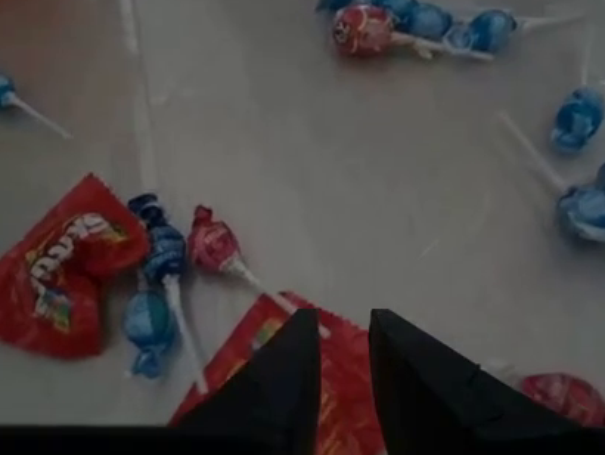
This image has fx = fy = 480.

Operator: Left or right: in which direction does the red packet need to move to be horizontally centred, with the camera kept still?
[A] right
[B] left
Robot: A
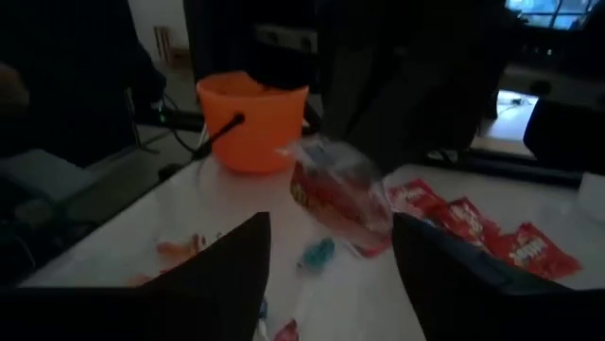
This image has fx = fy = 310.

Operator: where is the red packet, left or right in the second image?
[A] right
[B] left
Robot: A
